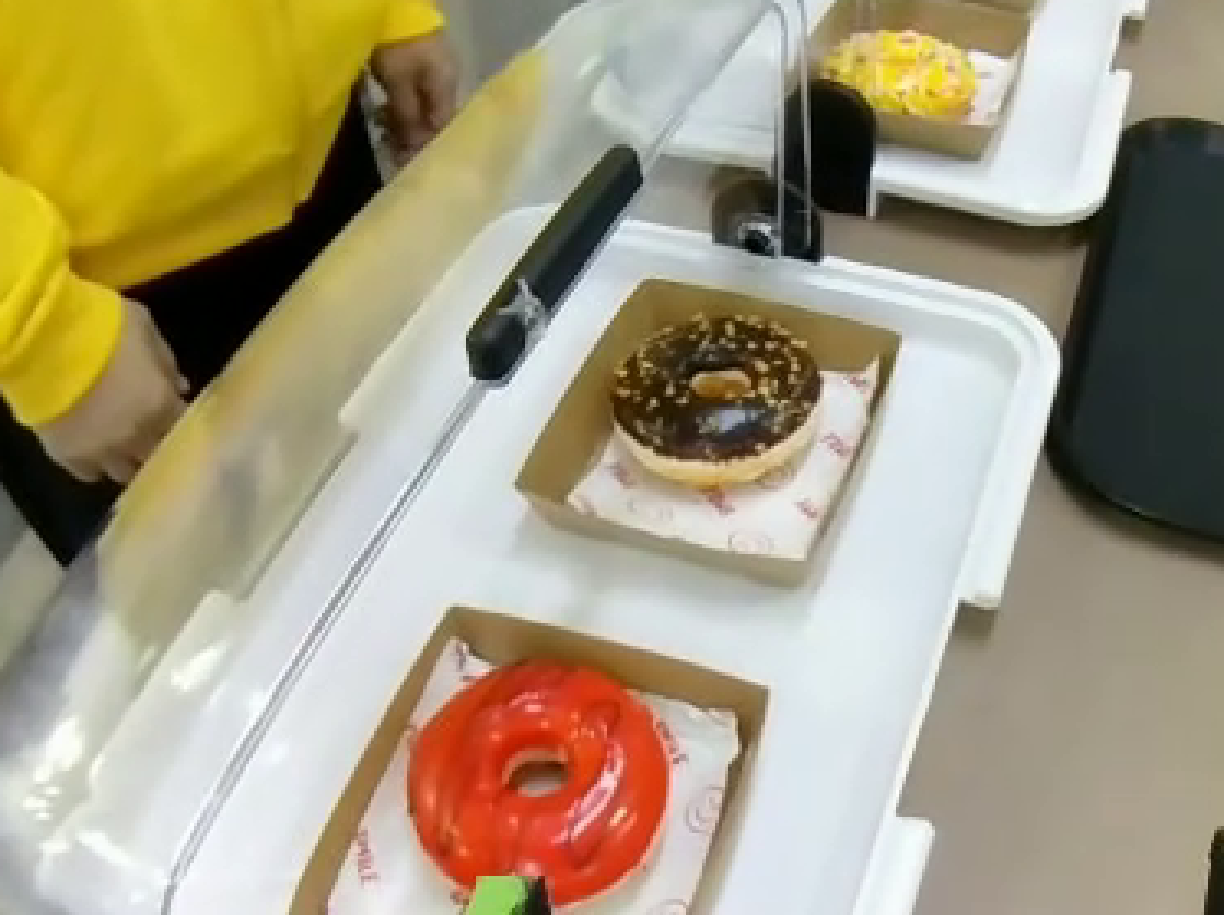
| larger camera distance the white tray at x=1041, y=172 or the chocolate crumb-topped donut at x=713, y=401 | the white tray |
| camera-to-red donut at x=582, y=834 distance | 38.5 centimeters |
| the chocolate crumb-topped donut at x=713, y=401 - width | 9.0 centimeters |
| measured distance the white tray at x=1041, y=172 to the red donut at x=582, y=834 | 47.8 centimeters |
